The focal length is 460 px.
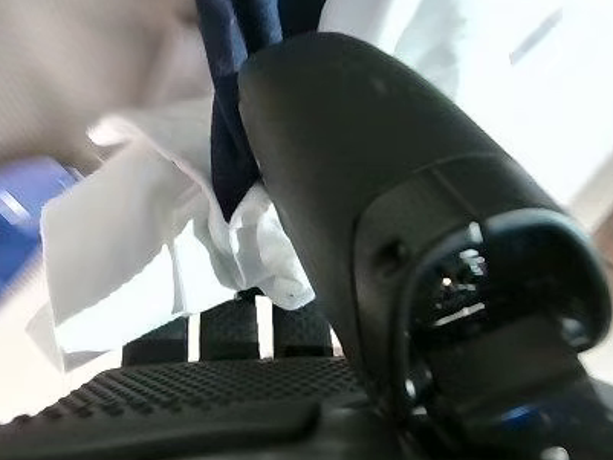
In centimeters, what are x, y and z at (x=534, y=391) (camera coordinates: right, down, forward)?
(2.3, 1.6, 5.2)

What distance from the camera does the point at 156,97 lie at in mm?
203

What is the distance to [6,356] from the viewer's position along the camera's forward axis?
28.8cm

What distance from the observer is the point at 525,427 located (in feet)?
0.168

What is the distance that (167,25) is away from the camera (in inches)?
7.28

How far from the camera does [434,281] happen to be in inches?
2.10

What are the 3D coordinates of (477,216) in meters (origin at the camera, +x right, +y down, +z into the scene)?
(0.018, -0.002, 0.051)

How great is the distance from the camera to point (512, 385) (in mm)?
52

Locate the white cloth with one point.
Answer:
(145, 245)

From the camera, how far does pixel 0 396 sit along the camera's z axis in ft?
1.035

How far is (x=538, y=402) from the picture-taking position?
5.1cm
